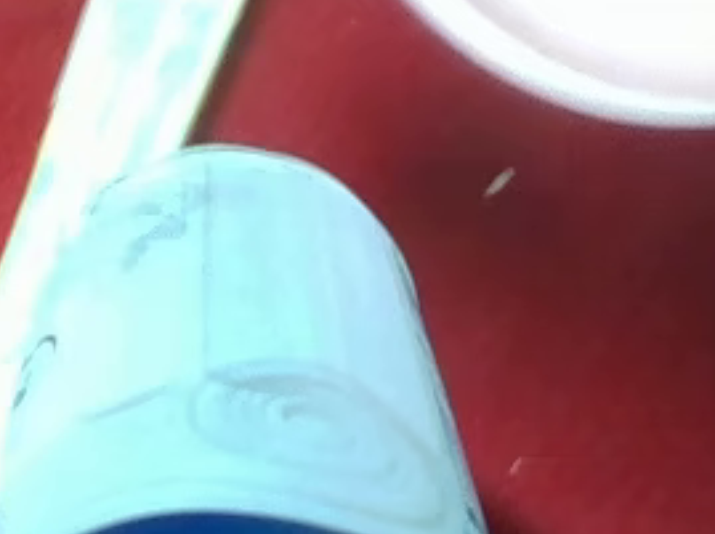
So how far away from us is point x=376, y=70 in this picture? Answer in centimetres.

37.5 centimeters

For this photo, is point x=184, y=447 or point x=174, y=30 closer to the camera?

Point x=184, y=447

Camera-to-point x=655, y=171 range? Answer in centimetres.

39.1 centimeters

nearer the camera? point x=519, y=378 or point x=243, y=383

Point x=243, y=383

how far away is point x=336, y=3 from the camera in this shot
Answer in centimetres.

37.2 centimeters

